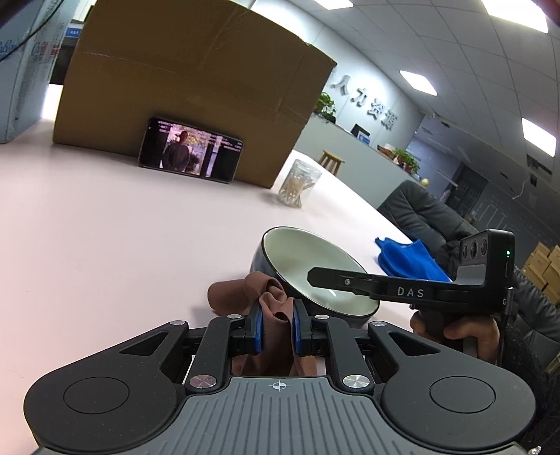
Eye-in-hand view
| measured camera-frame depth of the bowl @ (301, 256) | 248mm |
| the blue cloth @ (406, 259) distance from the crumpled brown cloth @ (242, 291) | 420mm |
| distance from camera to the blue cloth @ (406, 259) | 471mm |
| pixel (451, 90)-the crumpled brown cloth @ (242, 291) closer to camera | The crumpled brown cloth @ (242, 291) |
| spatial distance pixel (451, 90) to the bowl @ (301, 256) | 4583mm |
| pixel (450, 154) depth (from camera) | 4793mm |
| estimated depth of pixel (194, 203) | 325mm |
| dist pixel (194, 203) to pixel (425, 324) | 306mm |
